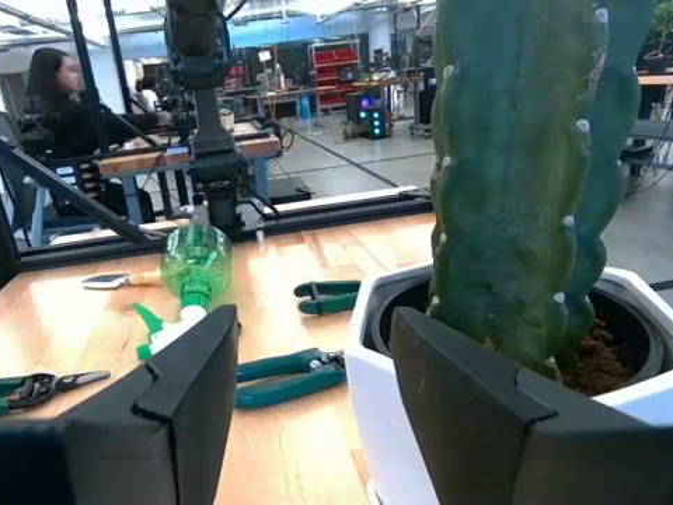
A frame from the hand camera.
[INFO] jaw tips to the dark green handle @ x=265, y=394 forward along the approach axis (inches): 8.1
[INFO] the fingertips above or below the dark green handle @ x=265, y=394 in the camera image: above
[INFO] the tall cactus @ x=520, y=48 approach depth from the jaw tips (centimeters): 6.4
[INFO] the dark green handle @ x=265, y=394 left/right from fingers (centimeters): left 2.0
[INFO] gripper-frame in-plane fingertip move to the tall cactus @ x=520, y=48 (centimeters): right 6.8, then up 6.5
